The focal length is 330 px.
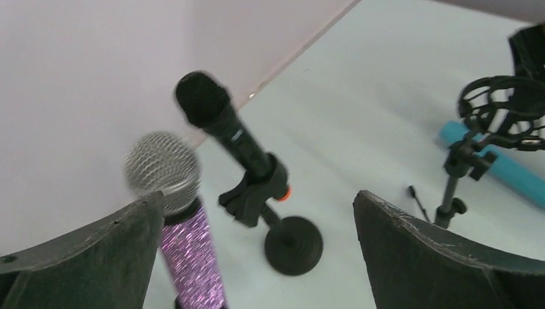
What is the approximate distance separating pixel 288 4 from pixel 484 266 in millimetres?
846

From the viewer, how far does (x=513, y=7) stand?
2.496 ft

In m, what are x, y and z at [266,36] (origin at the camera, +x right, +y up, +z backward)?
(-0.017, 0.297, -0.819)

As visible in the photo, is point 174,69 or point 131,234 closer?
point 131,234

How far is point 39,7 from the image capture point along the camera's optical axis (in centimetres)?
50.0

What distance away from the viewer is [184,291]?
264mm

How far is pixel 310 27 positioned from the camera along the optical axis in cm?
90.1

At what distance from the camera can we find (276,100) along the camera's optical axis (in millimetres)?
829

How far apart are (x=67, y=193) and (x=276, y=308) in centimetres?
50.3

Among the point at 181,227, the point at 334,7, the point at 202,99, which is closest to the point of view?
the point at 181,227

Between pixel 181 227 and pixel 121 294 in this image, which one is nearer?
pixel 121 294

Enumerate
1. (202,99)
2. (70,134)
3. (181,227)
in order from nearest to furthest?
(181,227) → (202,99) → (70,134)

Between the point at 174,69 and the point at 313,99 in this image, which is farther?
the point at 313,99

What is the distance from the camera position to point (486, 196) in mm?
550

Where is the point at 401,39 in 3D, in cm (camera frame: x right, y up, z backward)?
(31.3, 28.0, -80.5)

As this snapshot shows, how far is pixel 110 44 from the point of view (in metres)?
0.60

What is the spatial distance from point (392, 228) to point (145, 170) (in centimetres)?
15.4

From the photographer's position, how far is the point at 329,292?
1.795 ft

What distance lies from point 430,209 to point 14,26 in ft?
2.42

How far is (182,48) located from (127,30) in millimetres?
119

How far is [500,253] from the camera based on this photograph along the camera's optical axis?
78mm

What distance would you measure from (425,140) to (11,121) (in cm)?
76.0

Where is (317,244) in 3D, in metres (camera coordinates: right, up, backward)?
(0.081, -0.161, -0.590)
